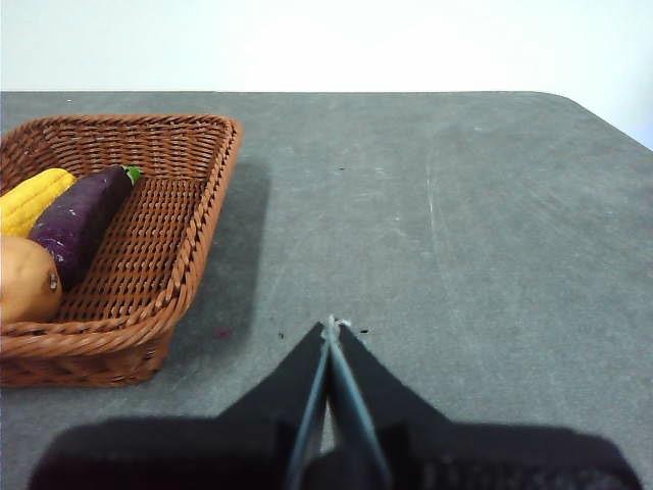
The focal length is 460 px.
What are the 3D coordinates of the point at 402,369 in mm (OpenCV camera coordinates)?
(39, 73, 267)

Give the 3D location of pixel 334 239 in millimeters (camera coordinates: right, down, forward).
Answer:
(0, -3, 376)

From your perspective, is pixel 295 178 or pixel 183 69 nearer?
pixel 295 178

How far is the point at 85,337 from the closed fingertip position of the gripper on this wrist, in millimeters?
123

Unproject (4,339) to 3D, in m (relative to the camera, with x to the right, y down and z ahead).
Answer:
(-0.137, 0.040, 0.192)

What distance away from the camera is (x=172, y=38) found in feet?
2.157

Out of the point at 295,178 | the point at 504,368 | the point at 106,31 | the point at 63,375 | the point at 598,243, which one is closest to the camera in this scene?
the point at 63,375

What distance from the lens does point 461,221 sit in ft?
1.325

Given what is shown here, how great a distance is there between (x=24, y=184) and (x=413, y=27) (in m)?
0.546

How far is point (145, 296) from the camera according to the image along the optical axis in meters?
0.304

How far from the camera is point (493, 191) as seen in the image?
451mm

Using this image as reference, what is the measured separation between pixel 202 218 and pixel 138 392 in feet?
0.339

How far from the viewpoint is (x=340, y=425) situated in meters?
0.108

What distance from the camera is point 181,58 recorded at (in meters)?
0.673

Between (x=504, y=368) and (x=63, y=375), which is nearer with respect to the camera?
(x=63, y=375)

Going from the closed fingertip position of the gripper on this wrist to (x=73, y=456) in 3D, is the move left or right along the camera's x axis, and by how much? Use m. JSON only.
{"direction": "left", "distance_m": 0.029}

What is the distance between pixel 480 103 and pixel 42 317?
24.86 inches

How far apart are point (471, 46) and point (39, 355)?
0.682 metres

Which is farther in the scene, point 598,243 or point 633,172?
point 633,172

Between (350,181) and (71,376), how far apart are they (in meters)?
0.302

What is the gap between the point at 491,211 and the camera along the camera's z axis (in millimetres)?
419

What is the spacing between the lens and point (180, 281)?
228 millimetres

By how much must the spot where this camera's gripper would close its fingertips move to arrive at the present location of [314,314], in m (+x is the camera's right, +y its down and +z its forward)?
(-0.013, 0.021, 0.168)

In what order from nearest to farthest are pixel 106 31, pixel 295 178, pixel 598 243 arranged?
1. pixel 598 243
2. pixel 295 178
3. pixel 106 31

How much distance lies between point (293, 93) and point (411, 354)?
53.6 centimetres

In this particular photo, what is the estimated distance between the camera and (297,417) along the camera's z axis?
0.260ft

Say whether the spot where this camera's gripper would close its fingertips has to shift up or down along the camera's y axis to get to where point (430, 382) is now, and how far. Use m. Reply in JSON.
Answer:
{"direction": "down", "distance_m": 0.052}
